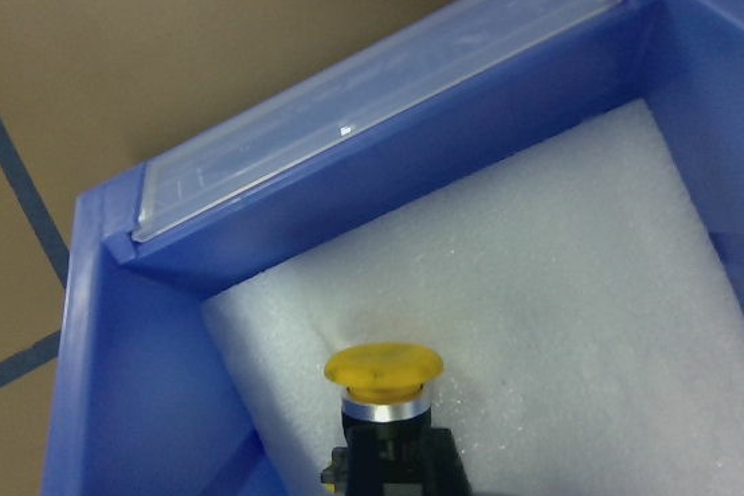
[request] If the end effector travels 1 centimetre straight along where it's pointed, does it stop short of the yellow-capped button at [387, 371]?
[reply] yes
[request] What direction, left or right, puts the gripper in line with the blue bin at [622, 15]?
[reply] right
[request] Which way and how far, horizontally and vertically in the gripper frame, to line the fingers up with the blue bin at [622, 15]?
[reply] 6.5 centimetres to the right / 12.1 centimetres up
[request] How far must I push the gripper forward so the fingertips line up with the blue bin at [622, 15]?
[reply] about 2.8 centimetres
